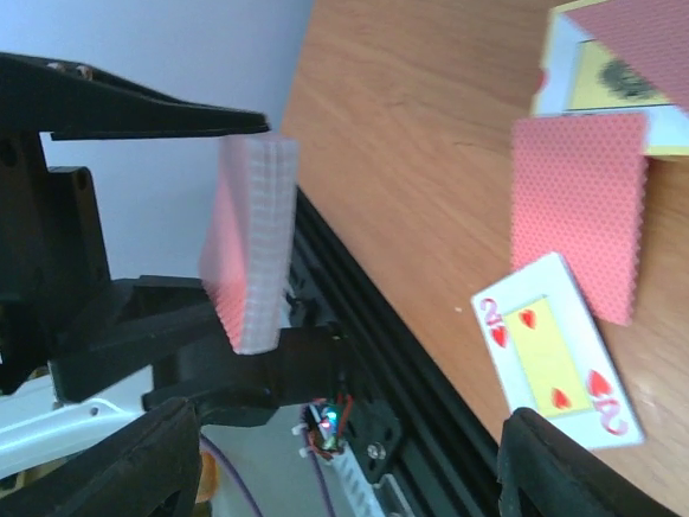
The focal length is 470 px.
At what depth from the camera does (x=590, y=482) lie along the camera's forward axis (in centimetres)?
6.2

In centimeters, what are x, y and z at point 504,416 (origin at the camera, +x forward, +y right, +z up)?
(25.0, 8.7, -8.6)

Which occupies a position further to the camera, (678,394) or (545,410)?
(545,410)

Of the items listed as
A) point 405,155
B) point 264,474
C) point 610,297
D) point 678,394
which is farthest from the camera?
point 264,474

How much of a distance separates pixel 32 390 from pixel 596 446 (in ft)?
1.126

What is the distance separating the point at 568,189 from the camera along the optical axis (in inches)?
8.18

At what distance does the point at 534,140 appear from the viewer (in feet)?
0.712

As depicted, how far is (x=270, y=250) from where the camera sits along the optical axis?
0.130m

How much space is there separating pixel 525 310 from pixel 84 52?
46.8 cm

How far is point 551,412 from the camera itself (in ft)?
0.735

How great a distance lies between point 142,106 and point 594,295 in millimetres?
195

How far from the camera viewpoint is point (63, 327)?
0.159 m

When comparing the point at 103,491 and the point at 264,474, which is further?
the point at 264,474

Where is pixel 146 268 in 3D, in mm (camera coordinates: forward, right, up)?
(613, -262, -13)

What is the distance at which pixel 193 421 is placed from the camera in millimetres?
93

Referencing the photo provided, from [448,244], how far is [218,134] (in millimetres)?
181

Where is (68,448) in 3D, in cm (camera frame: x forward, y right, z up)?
(31.2, -18.8, -12.9)

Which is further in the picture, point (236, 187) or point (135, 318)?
point (135, 318)

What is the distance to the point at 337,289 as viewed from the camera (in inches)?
16.07

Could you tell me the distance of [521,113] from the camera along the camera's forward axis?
0.814ft

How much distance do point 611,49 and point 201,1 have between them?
1.370 feet

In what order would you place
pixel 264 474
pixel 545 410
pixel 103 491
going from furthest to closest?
pixel 264 474, pixel 545 410, pixel 103 491

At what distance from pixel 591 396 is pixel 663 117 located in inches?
4.73
